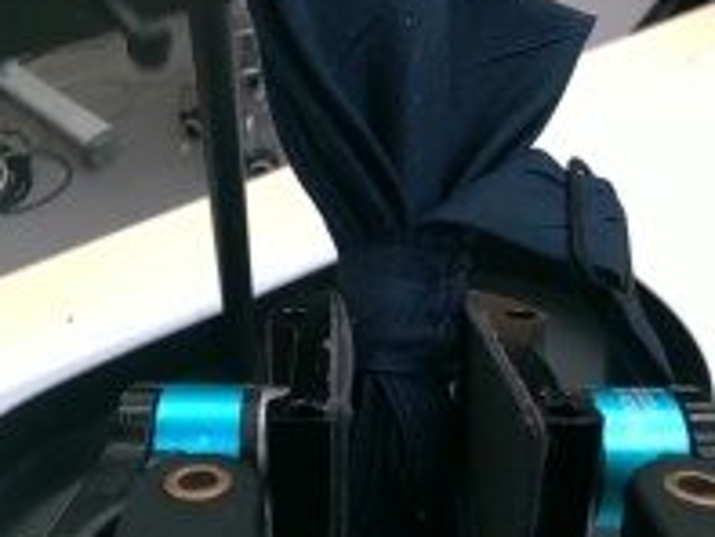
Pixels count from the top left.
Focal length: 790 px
**Distance from camera: which is greater, the spot at (74,67) or the spot at (78,128)?
A) the spot at (78,128) B) the spot at (74,67)**
B) the spot at (74,67)

**From this vantage point, how far off is the spot at (226,63)?
A) 21.5cm B) 43.0cm C) 10.7cm D) 85.9cm**
A) 21.5cm

**The spot at (74,67) is how far from the spot at (372,277)?
A) 625.8cm B) 1077.1cm C) 363.6cm D) 211.3cm**
D) 211.3cm

